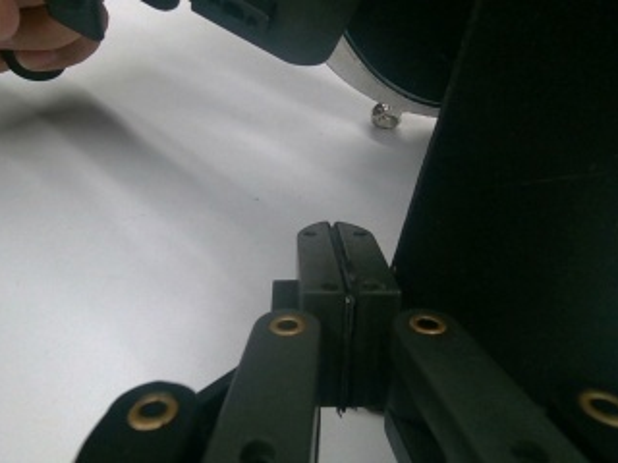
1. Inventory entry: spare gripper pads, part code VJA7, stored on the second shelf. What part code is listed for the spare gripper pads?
VJA7
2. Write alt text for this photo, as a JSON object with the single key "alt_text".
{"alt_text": "A black robotic gripper over a pale surface, with a large dark panel on the right and part of a hand at the top left."}
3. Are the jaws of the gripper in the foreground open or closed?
Closed
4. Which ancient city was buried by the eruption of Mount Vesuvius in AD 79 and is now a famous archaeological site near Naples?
The city was Pompeii.
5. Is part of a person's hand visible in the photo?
Yes, at the top left
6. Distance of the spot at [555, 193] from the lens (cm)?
7.7
